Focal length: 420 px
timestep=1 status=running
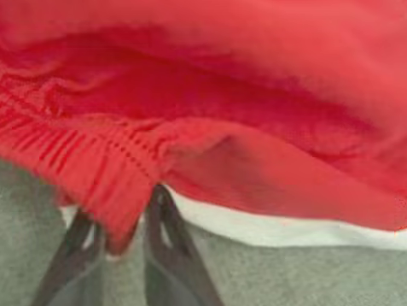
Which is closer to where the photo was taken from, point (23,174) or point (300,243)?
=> Point (23,174)
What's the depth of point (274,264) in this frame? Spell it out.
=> Five inches
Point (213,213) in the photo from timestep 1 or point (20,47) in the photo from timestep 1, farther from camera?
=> Point (213,213) in the photo from timestep 1
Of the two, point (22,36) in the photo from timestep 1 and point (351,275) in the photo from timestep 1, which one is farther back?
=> Point (351,275) in the photo from timestep 1
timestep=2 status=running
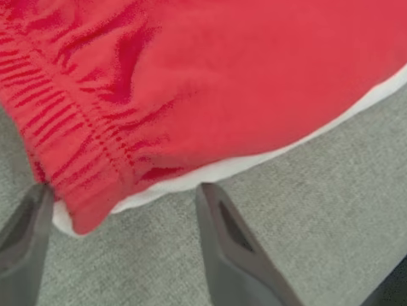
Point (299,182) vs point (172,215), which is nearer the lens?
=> Point (172,215)
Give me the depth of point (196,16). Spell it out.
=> Five inches
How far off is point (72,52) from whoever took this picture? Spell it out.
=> Four inches
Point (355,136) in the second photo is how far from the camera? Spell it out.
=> Seven inches
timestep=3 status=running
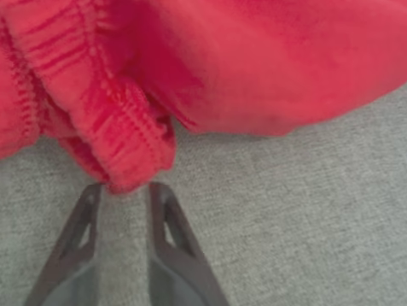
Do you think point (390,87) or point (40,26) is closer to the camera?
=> Point (40,26)
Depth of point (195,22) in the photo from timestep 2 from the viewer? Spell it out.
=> Five inches
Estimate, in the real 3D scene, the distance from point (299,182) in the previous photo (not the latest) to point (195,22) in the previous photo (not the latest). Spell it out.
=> Three inches
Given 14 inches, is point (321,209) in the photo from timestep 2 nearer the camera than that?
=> Yes
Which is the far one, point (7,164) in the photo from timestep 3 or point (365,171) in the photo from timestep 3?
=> Point (365,171) in the photo from timestep 3
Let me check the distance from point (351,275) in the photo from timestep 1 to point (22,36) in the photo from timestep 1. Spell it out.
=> Five inches
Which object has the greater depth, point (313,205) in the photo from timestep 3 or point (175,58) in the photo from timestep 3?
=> Point (313,205) in the photo from timestep 3
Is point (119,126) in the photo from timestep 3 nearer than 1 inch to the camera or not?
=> No
